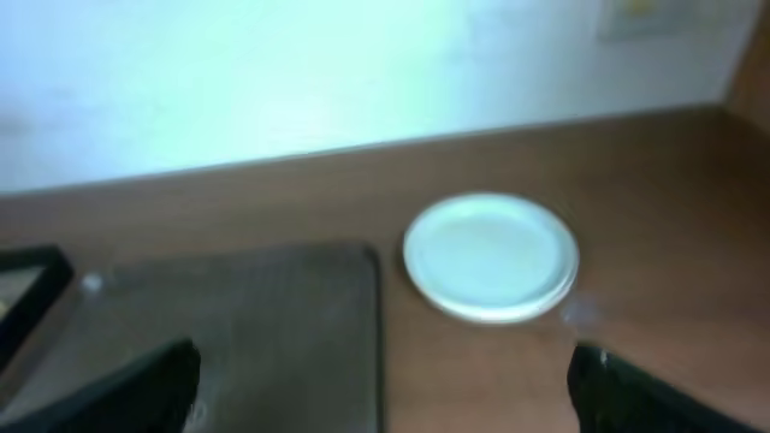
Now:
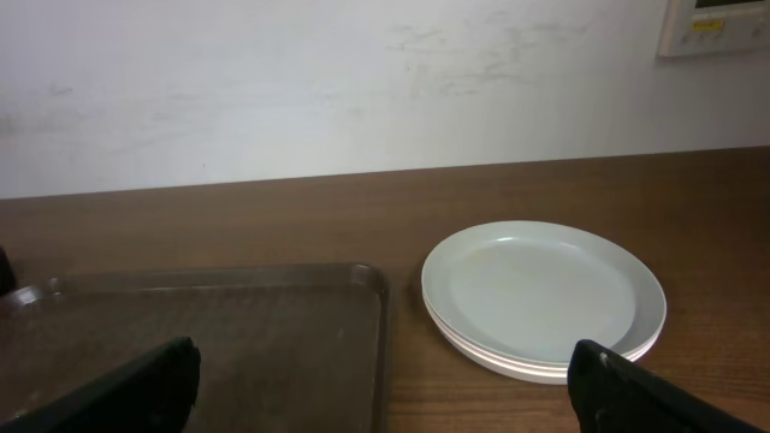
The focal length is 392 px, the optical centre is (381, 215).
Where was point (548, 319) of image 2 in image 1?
[496, 274]
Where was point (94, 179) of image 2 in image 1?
[104, 167]
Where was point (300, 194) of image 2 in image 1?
[295, 172]
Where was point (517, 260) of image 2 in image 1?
[477, 227]
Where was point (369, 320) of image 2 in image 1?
[367, 283]
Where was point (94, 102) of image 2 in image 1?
[96, 100]
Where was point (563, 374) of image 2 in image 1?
[502, 314]
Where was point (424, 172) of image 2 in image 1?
[401, 144]
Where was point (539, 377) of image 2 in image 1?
[486, 316]
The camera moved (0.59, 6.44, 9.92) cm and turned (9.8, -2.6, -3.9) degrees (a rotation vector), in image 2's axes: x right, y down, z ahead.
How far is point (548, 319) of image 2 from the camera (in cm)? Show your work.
In image 1: (496, 274)
Lens distortion: small
With the camera's turn undone = (496, 274) rotated by (-9.8, 2.6, 3.9) degrees = (514, 355)
Disparity in y = 355 - 319 = 36 px
Pixels from centre = 355 - 215 = 140 px
Depth = (focal length · move down - pixels from centre · move ahead) / disparity = (392 · 6.44 - 140 · 9.92) / 36 = (2524.48 - 1388.8) / 36 = 1135.68 / 36 = 31.5 cm
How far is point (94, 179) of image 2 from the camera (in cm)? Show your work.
In image 1: (104, 167)
Lens distortion: small
With the camera's turn undone = (104, 167) rotated by (-9.8, 2.6, 3.9) degrees = (134, 217)
Disparity in x = 134 - 94 = 40 px
Pixels from centre = 134 - 381 = -247 px
Depth = (focal length · move right - pixels from centre · move ahead) / disparity = (392 · 0.59 - (-247) · 9.92) / 40 = (231.28 - (-2450.24)) / 40 = 2681.52 / 40 = 67.0 cm
